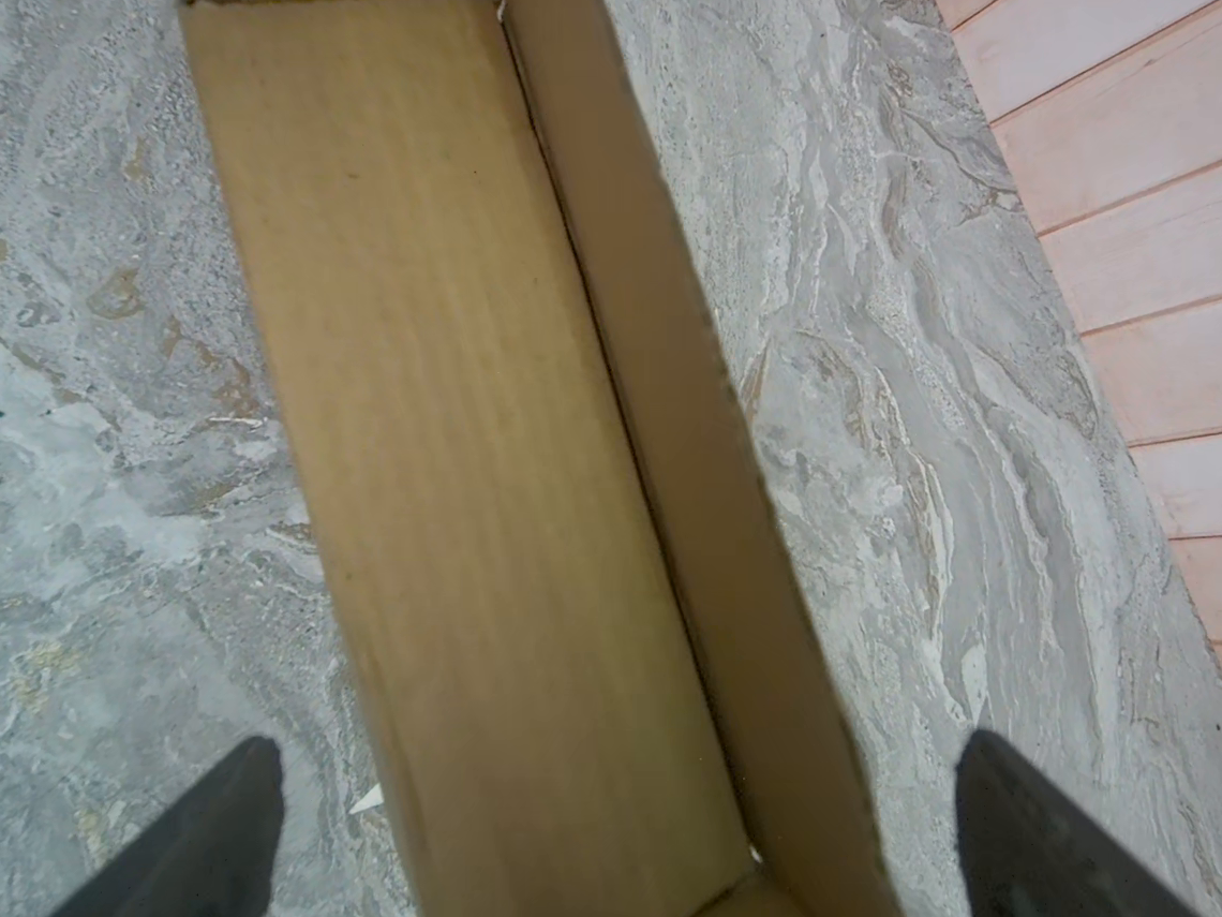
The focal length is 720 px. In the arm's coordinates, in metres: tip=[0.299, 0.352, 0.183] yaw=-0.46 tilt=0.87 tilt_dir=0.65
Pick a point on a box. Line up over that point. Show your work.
Box: at (613, 744)
Going straight down, the gripper lands at: (543, 745)
Error right in the image ~ 0.012 m
Error up in the image ~ -0.001 m
Image right, in the arm's axes = (cos(yaw), sin(yaw)) = (cos(-0.46), sin(-0.46)) = (0.896, -0.444)
Image up, in the arm's axes = (-sin(yaw), cos(yaw)) = (0.444, 0.896)
Move = error right * image right + error up * image up = 0.012 * (0.896, -0.444) + (-0.001) * (0.444, 0.896) = (0.010, -0.006) m
Target = tip + move = (0.299, 0.352) + (0.010, -0.006) = (0.309, 0.346) m
Distance to move = sqrt(0.010**2 + (-0.006)**2) = 0.012 m
Already lined up (within 0.02 m)? 0.012 < 0.02, so yes
